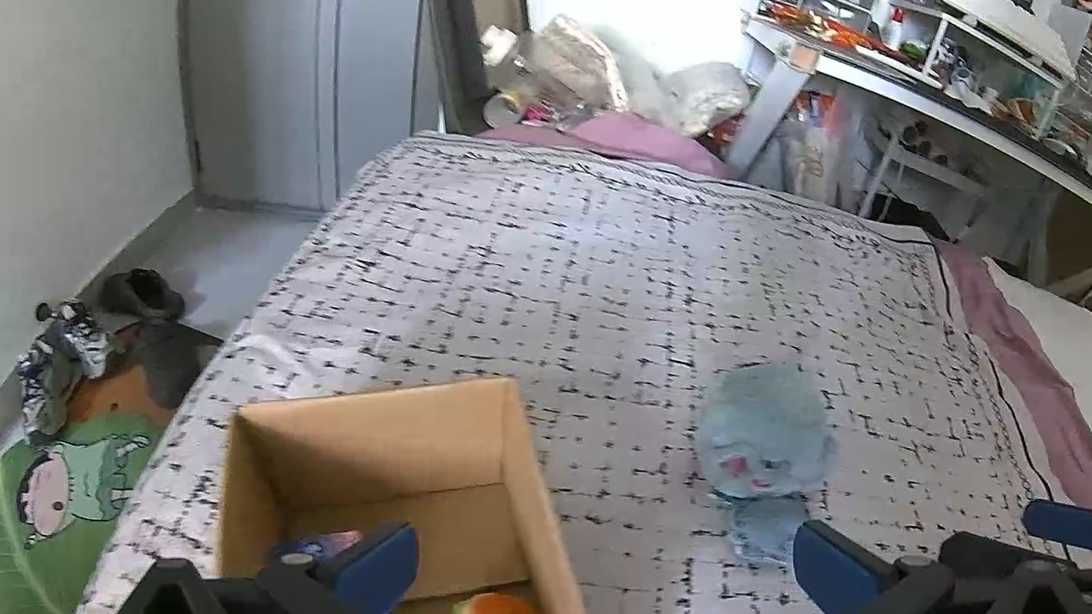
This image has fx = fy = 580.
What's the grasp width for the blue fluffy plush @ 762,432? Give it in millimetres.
Approx. 86 millimetres
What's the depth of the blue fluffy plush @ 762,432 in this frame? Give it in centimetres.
Approx. 34.3 centimetres
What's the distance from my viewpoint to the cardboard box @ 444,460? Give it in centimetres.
Approx. 31.9 centimetres
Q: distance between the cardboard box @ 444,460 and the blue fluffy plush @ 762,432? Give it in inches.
Approx. 7.5 inches
